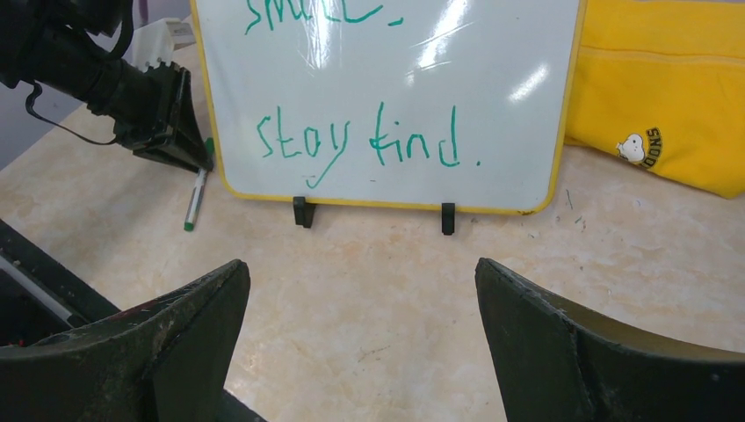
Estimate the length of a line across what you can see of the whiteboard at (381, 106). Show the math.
Physical span ~ 34.0 cm
Edge pixels: (211, 106), (565, 106)
Span in pixels = 565 - 211 = 354 px
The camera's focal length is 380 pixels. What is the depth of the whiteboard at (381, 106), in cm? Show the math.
Depth = focal length * physical span / span in pixels = 380 * 34.0 / 354 = 36.5 cm
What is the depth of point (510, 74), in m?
0.326
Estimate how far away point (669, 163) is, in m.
0.383
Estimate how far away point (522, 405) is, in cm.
10.4
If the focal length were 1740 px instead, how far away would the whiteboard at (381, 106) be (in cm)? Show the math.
Depth = focal length * physical span / span in pixels = 1740 * 34.0 / 354 = 167.1 cm
